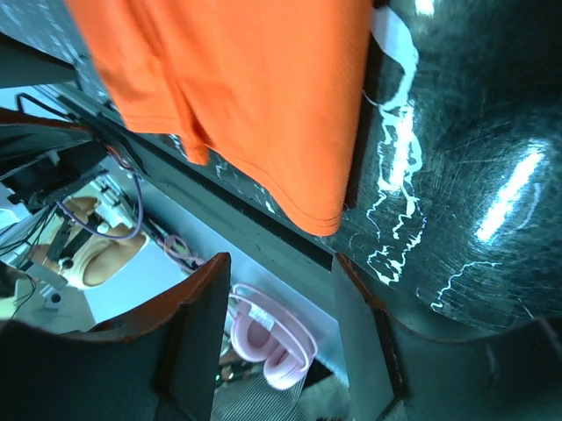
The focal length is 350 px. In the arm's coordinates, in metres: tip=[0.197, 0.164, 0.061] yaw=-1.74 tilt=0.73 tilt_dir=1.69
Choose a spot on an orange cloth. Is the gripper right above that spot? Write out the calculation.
Orange cloth: at (255, 79)
Going straight down, the gripper lands at: (343, 189)
Error right in the image ≈ -0.059 m
Error up in the image ≈ 0.031 m
Image right, in the arm's axes = (cos(yaw), sin(yaw)) = (cos(-1.74), sin(-1.74)) = (-0.168, -0.986)
Image up, in the arm's axes = (-sin(yaw), cos(yaw)) = (0.986, -0.168)
Move = error right · image right + error up · image up = -0.059 · (-0.168, -0.986) + 0.031 · (0.986, -0.168) = (0.040, 0.053) m
New position = tip + move = (0.197, 0.164) + (0.040, 0.053) = (0.237, 0.217) m
Length of the move = √(0.040² + 0.053²) = 0.066 m
Lined up (within 0.02 m)? 0.066 ≥ 0.02, so no
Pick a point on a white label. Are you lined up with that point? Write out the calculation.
White label: at (256, 313)
Going straight down, the gripper lands at: (343, 189)
Error right in the image ≈ -0.076 m
Error up in the image ≈ -0.393 m
Image right, in the arm's axes = (cos(yaw), sin(yaw)) = (cos(-1.74), sin(-1.74)) = (-0.168, -0.986)
Image up, in the arm's axes = (-sin(yaw), cos(yaw)) = (0.986, -0.168)
Move = error right · image right + error up · image up = -0.076 · (-0.168, -0.986) + (-0.393) · (0.986, -0.168) = (-0.375, 0.141) m
New position = tip + move = (0.197, 0.164) + (-0.375, 0.141) = (-0.178, 0.305) m
Length of the move = √((-0.375)² + 0.141²) = 0.401 m
Lined up (within 0.02 m)? 0.401 ≥ 0.02, so no
